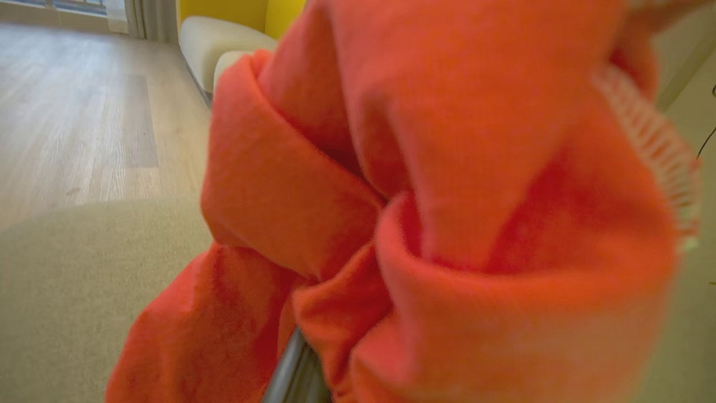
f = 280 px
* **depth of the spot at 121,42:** 220.3 centimeters
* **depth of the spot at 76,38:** 203.3 centimeters
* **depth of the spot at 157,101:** 140.4 centimeters
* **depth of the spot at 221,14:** 210.9 centimeters
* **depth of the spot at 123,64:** 175.5 centimeters
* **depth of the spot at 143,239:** 24.7 centimeters
